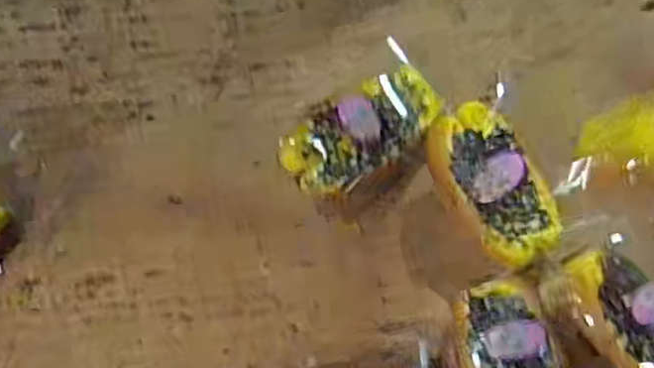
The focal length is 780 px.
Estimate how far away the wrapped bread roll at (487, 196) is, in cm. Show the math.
Opposite edges: (447, 111), (541, 262)
Actual size: about 12.9 cm
Size in the image = sqrt((541 - 447)^2 + (262 - 111)^2) = 178 px
Distance = focal length * actual size / size in the image = 780 * 12.9 / 178 = 56.5 cm
